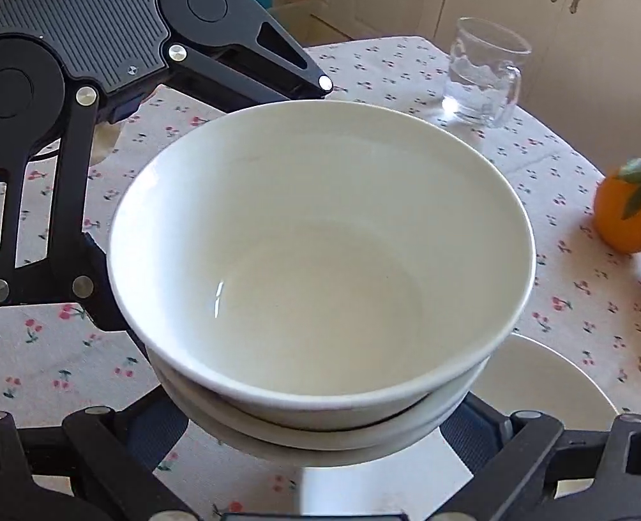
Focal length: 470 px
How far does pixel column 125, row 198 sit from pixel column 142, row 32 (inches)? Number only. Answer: 3.1
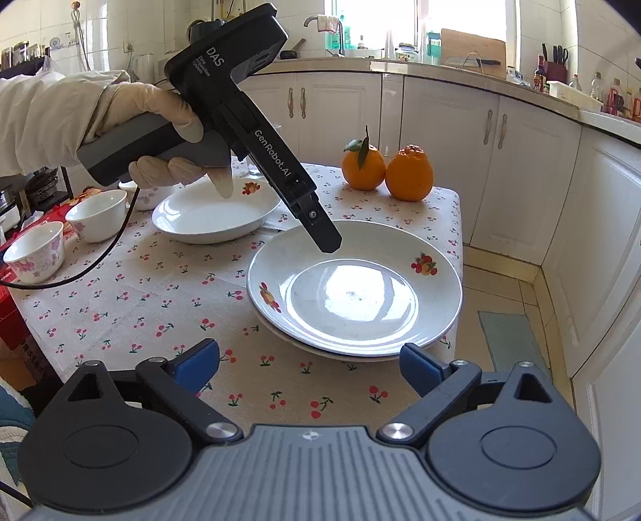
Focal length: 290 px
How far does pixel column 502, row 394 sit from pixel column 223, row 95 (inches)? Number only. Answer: 8.0
